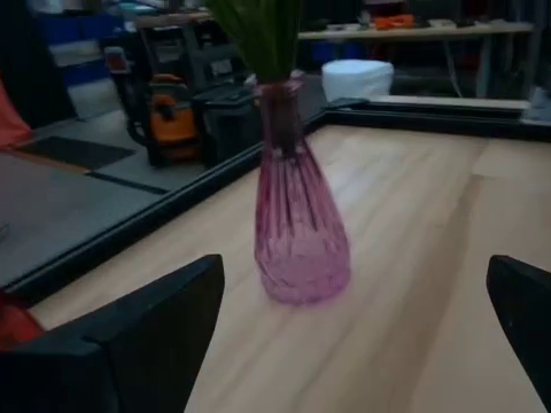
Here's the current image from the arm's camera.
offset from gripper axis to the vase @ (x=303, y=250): left by 0.026 meters and down by 0.051 meters
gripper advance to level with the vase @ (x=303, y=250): 0.120 meters
